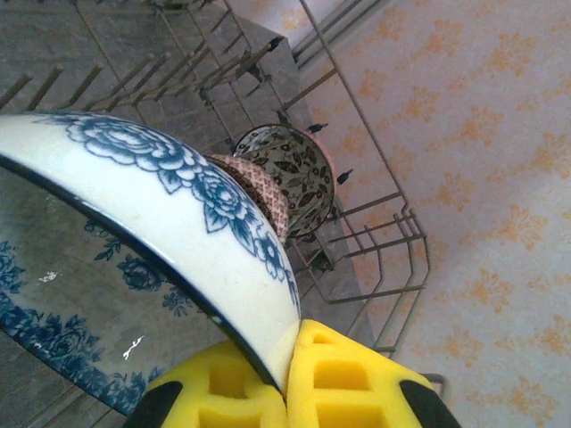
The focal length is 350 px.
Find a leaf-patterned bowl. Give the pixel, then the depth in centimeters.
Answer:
[293,171], 39.1 centimeters

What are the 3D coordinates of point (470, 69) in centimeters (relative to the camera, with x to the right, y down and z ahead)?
(24.9, -19.4, 47.5)

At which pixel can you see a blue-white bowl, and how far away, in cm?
(178, 188), 6.7 cm

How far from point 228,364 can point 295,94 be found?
1.844 ft

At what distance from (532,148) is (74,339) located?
1.650 ft

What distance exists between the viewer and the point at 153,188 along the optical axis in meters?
0.063

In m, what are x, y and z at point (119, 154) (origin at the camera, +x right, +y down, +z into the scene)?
(-0.031, -0.010, 0.064)

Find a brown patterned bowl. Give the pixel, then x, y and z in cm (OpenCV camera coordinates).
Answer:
(260,193), at (-2.0, -1.2, 25.0)

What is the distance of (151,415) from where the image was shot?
0.054m

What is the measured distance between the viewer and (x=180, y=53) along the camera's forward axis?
43.5 centimetres

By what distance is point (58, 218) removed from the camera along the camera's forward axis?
121mm

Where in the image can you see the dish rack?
[357,104]

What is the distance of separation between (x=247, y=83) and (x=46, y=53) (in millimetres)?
252

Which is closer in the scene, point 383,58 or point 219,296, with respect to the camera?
point 219,296

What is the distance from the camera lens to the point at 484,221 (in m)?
0.469

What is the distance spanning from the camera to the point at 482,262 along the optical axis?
47.4 centimetres

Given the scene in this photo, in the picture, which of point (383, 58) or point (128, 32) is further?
point (383, 58)

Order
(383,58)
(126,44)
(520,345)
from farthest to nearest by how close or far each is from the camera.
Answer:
(383,58) → (520,345) → (126,44)

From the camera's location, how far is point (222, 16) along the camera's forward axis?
0.516 m

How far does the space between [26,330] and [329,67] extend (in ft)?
2.029

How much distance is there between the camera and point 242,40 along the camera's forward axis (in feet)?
1.739
